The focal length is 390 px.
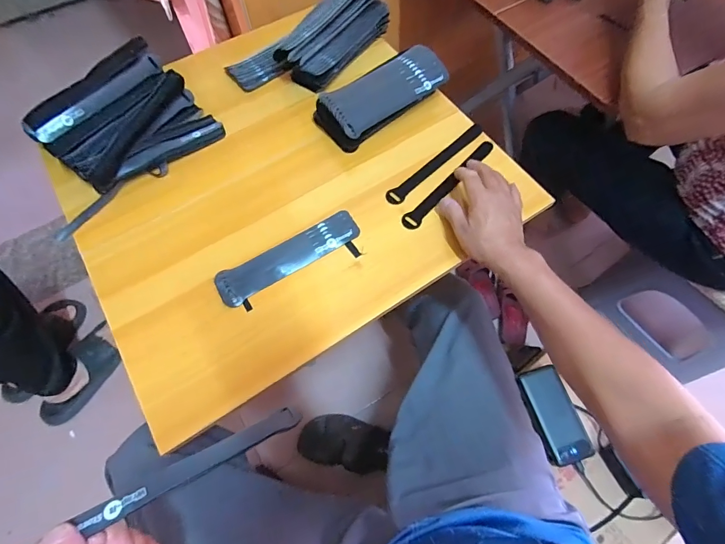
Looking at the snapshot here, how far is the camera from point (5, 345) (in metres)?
0.689

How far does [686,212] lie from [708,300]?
212 millimetres

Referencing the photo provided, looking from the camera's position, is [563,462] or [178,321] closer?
[178,321]

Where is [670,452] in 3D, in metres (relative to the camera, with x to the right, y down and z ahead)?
(0.250, 0.146, 0.313)

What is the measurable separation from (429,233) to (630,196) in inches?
16.51

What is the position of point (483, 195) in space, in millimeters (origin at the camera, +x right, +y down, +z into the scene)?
(154, -98, 493)

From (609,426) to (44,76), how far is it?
2410mm

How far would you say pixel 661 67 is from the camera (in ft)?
1.809

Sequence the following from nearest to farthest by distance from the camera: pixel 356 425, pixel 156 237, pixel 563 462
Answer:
pixel 156 237 < pixel 563 462 < pixel 356 425

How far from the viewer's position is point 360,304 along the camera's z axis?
50.7 cm

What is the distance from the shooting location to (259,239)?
0.541 meters

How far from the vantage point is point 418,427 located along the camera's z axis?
1.859ft

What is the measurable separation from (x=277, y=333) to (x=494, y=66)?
2.489 ft

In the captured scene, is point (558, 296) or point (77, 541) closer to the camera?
point (77, 541)

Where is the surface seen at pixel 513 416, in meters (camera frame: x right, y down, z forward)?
(0.211, 0.201, 0.538)

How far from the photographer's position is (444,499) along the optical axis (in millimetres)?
497

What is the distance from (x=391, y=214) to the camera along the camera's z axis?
1.808 feet

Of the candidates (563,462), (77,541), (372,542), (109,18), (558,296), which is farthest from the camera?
(109,18)

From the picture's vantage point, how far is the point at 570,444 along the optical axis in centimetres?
64.4

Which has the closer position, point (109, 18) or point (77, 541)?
point (77, 541)

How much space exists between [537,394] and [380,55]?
652 mm

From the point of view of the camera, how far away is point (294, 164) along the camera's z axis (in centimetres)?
64.2

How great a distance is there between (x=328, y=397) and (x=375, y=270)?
0.509 m
